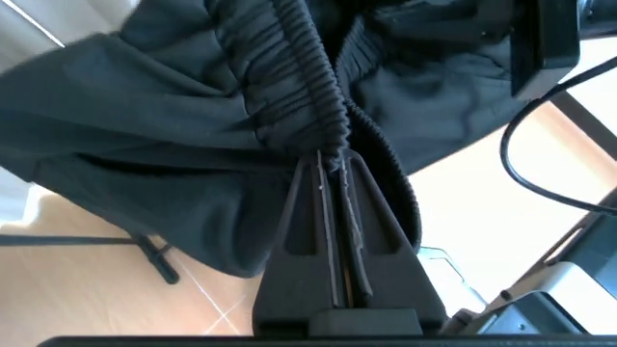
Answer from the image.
If I'm looking through this camera, how far away is point column 114, row 286?
1.18 m
Checking: how far is point column 126, row 286 from my camera right now?
1.19 m
Distance from point column 20, row 266 to point column 114, row 286?
0.37 m
What's the length of the vector from point column 549, row 173 to point column 419, row 178?
0.58 m
Point column 593, row 167 and point column 126, row 286: distance?
2.01 m
how much farther is point column 549, row 173 compared to point column 20, row 266
0.18 m
distance from camera to point column 419, row 178?
1.36 m
